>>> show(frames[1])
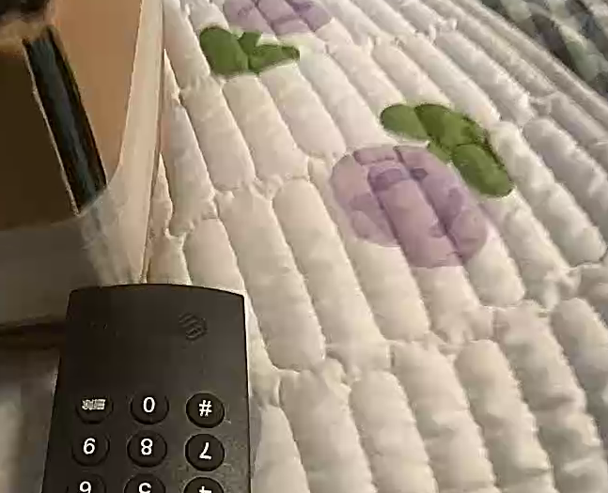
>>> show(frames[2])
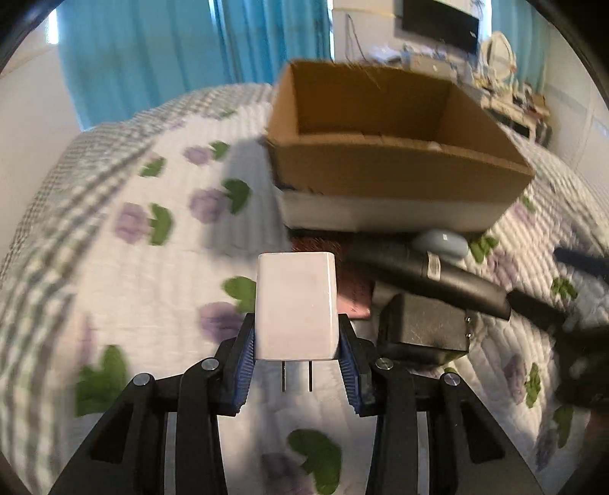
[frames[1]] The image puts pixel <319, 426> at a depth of 13 centimeters.
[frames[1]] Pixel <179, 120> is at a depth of 20 centimeters.
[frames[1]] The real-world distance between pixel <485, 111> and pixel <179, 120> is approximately 11 centimeters.
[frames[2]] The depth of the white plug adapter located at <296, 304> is 9 centimeters.
